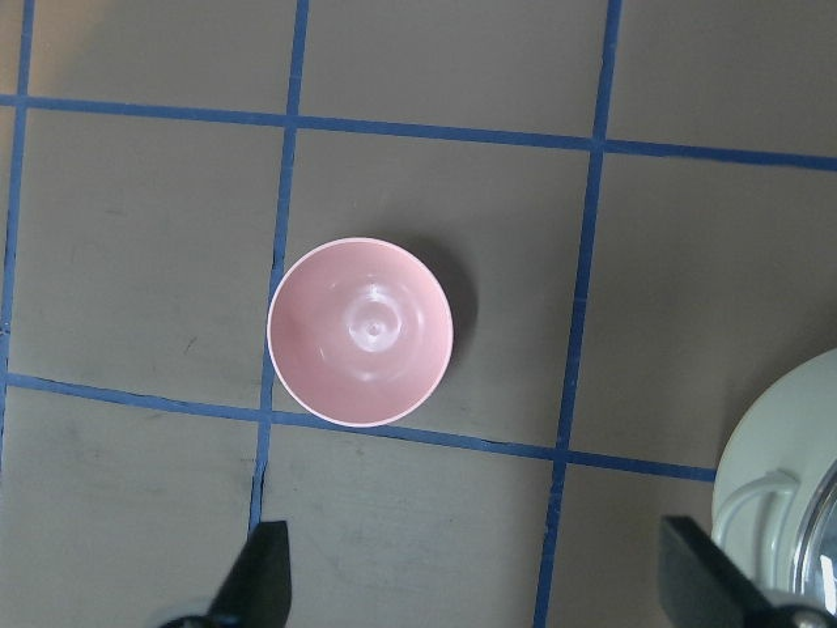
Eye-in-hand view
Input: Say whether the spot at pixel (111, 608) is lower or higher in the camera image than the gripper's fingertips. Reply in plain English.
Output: In the camera image, the spot at pixel (111, 608) appears lower than the gripper's fingertips.
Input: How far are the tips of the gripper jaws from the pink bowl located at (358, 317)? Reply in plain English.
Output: It measures 324 millimetres.
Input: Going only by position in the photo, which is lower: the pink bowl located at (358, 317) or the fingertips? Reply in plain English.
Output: The fingertips are lower in the photo.
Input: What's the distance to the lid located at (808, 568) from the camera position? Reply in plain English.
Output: Maybe 323 millimetres.
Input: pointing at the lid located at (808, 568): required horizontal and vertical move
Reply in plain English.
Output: 195 millimetres to the right and 95 millimetres down in the tool frame.
